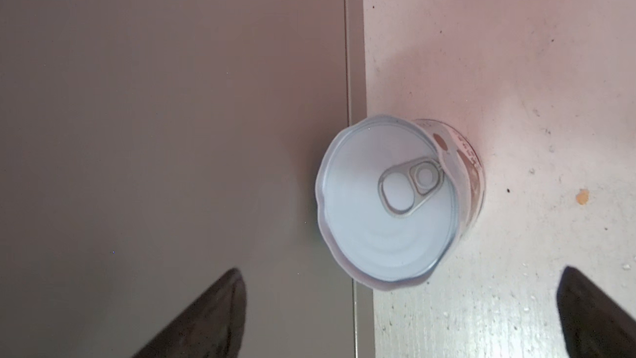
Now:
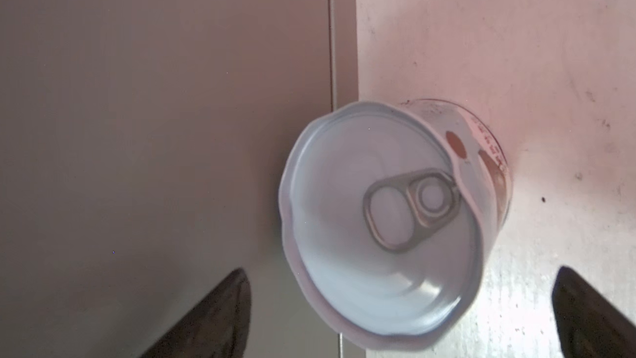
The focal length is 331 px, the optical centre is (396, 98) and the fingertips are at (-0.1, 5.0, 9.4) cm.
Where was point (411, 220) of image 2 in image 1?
[411, 193]
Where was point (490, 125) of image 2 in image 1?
[467, 136]
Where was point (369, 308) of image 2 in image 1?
[381, 262]
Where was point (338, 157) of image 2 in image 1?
[360, 154]
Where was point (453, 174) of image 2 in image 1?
[438, 159]
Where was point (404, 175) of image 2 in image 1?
[406, 163]
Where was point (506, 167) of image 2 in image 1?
[479, 166]
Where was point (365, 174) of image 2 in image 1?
[379, 164]
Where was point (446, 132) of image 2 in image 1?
[433, 134]
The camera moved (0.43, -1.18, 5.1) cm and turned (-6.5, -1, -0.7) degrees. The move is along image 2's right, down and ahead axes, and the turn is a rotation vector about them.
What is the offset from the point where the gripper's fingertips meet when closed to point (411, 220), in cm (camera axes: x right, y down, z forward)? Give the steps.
Match in image 1: (411, 193)
Lens distortion: small
Without the rotation = (411, 193) rotated by (6.5, 1, 0.7) degrees = (415, 154)
Disparity in y = 154 − 220 = -66 px
Pixels from centre = 154 − 98 = 56 px
Depth = (focal length × move down − pixels from centre × move ahead) ÷ disparity = (331 × (-1.18) − 56 × 5.1) ÷ (-66) = (-390.58 − 285.6) ÷ (-66) = -676.18 ÷ (-66) = 10.2 cm
Right of the camera ≈ 0.5 cm
Down from the camera ≈ 3.6 cm
From the fingertips = (right, down, depth) − fingertips = (0.5, 3.6, 10.2) − (-0.1, 5.0, 9.4) = (0.6, -1.4, 0.8) cm
Would closing now pinch that exact spot? maybe
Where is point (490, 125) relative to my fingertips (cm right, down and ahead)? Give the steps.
Match in image 1: (467, 136)
Lens distortion: small
Without the rotation = (467, 136) rotated by (6.5, 1, 0.7) degrees = (472, 99)
Disparity in y = 99 − 125 = -26 px
Pixels from centre = 99 − 98 = 1 px
Depth = (focal length × move down − pixels from centre × move ahead) ÷ disparity = (331 × (-1.18) − 1 × 5.1) ÷ (-26) = (-390.58 − 5.1) ÷ (-26) = -395.68 ÷ (-26) = 15.2 cm
Right of the camera = (x − centre x) × depth ÷ focal length = (490 − 396) × 15.2 ÷ 331 = 4.3 cm
Down from the camera = (y − centre y) × depth ÷ focal length = (125 − 98) × 15.2 ÷ 331 = 1.2 cm
From the fingertips = (right, down, depth) − fingertips = (4.3, 1.2, 15.2) − (-0.1, 5.0, 9.4) = (4.4, -3.8, 5.8) cm
Would closing now pinch that exact spot? no
